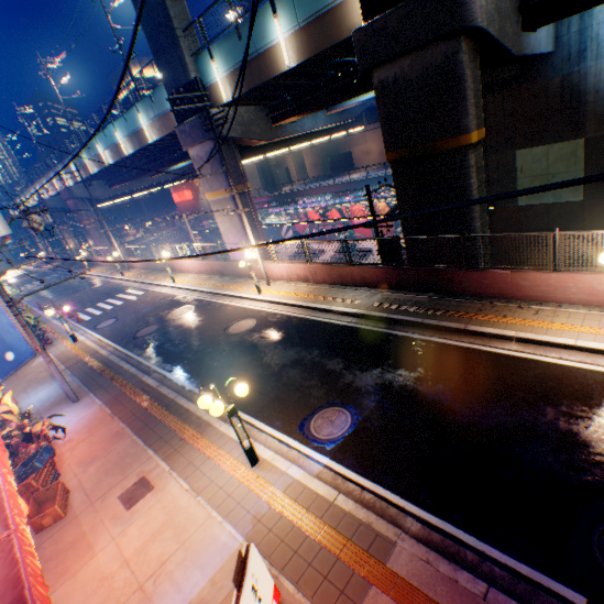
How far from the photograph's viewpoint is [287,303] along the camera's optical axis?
16.3 metres

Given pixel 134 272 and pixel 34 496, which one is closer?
pixel 34 496

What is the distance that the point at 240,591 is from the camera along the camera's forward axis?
4256mm

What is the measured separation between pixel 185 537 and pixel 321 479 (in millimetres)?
2854

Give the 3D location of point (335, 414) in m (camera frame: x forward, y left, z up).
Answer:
(9.16, -0.87, -2.90)

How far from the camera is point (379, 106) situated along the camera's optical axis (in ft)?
41.6

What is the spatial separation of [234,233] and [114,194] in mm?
30784

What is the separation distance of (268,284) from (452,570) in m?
15.2

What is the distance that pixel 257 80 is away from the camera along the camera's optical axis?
55.1 feet

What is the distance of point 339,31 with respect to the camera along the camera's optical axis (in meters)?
13.1

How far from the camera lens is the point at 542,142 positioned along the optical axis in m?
17.3

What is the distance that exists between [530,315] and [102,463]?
501 inches

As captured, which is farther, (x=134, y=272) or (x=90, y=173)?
(x=90, y=173)

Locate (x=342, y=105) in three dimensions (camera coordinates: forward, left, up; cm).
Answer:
(2400, -284, 1363)

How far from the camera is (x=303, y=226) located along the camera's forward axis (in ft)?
157

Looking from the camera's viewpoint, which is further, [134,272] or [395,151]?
[134,272]

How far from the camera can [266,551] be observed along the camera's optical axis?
631 centimetres

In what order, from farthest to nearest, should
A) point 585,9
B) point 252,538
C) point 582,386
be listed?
point 585,9 → point 582,386 → point 252,538

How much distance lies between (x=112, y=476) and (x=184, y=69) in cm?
1955

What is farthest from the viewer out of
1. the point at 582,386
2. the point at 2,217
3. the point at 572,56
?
the point at 572,56

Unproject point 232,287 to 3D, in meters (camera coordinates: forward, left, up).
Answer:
(20.63, 3.99, 0.85)

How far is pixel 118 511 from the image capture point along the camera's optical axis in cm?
818

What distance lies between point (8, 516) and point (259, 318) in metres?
12.3
